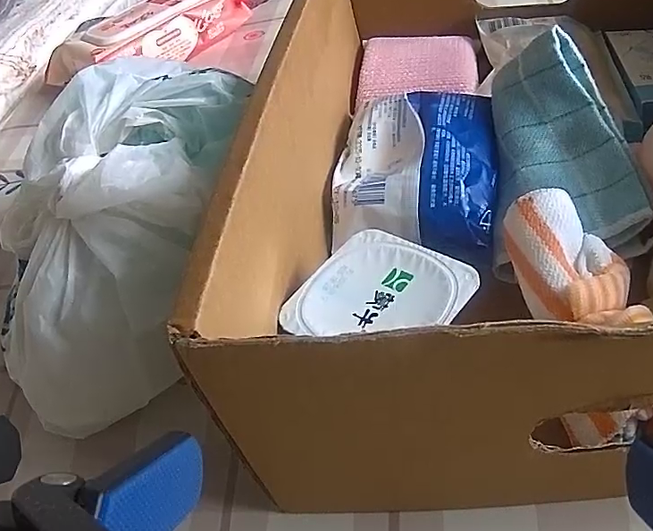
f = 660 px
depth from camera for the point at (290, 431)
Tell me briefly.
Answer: The distance between the lens and the point at (290, 431) is 22.5 centimetres.
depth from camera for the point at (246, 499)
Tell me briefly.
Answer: The distance between the lens and the point at (246, 499) is 28.8 centimetres.
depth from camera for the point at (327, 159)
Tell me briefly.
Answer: The distance between the lens and the point at (327, 159) is 37.8 centimetres.
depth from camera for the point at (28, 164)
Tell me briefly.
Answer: The distance between the lens and the point at (28, 164) is 35.1 centimetres.
